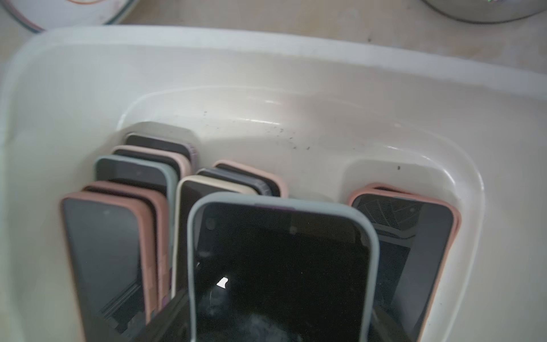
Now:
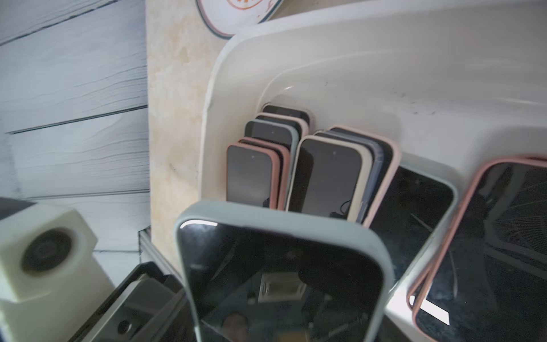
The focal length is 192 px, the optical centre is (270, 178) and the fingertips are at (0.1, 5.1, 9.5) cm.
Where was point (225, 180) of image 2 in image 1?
[66, 249]
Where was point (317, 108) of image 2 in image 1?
[198, 140]
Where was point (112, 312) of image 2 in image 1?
out of view
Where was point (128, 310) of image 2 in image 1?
out of view
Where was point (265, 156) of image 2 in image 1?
[124, 210]
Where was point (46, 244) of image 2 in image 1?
out of view
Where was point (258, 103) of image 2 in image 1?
[116, 132]
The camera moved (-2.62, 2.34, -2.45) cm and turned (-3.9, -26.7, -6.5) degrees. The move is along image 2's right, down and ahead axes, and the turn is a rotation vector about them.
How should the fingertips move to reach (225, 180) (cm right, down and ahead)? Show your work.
Same point in image 1: (66, 249)
Lens distortion: small
With the camera's turn undone = (66, 249) rotated by (3.9, 26.7, 6.5) degrees = (198, 205)
Parallax in x = 198 − 225 = -27 px
Pixels from centre = 198 − 270 = -72 px
Depth = (focal length × move right − pixels from centre × move ahead) ÷ parallax = (192 × (-2.62) − (-72) × (-2.45)) ÷ (-27) = (-503.04 − 176.4) ÷ (-27) = -679.44 ÷ (-27) = 25.2 cm
Right of the camera = (x − centre x) × depth ÷ focal length = (225 − 270) × 25.2 ÷ 192 = -5.9 cm
Down from the camera = (y − centre y) × depth ÷ focal length = (180 − 178) × 25.2 ÷ 192 = 0.3 cm
From the fingertips = (right, down, depth) − fingertips = (-5.9, 0.3, 25.2) − (0.1, 5.1, 9.5) = (-6.0, -4.8, 15.7) cm
If I closed now, would that point be between the fingertips? no
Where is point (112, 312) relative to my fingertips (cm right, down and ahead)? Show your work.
Same point in image 1: out of view, so can't triangulate
Estimated depth ≈ 10.7 cm
Right of the camera ≈ -8.8 cm
Down from the camera ≈ 7.0 cm
From the fingertips = (right, down, depth) − fingertips = (-8.8, 7.0, 10.7) − (0.1, 5.1, 9.5) = (-8.9, 1.9, 1.2) cm
If I closed now, would that point be between the fingertips? no
